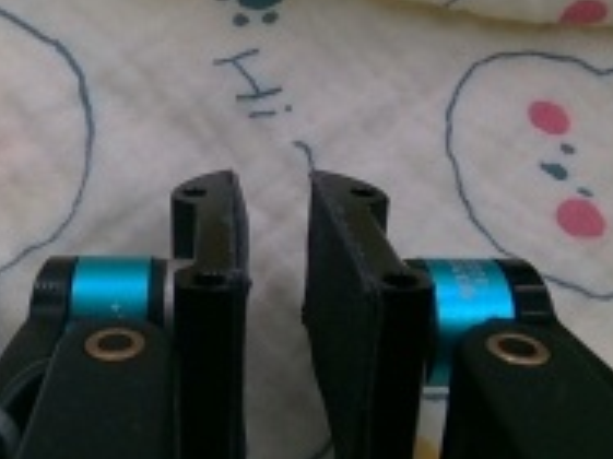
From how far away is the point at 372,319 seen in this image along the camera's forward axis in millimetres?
74

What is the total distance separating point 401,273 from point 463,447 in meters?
0.02

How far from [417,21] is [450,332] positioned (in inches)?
3.60

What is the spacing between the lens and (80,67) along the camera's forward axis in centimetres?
13.1

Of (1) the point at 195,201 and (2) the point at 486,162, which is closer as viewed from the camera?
(1) the point at 195,201

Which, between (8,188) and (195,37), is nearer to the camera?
(8,188)

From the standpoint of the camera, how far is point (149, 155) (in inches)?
4.90

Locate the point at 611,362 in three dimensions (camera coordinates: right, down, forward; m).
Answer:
(0.048, 0.021, 0.122)

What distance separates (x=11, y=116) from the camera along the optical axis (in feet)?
0.40

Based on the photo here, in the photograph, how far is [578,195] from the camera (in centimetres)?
13.7

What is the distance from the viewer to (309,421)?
108 mm

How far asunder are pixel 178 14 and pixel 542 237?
0.08 meters

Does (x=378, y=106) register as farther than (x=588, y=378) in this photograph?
Yes

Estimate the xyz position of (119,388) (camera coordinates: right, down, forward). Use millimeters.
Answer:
(-17, 14, 62)

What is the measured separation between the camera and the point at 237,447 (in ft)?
0.26

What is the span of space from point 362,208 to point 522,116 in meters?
0.07

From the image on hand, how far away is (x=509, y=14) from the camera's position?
5.90 inches
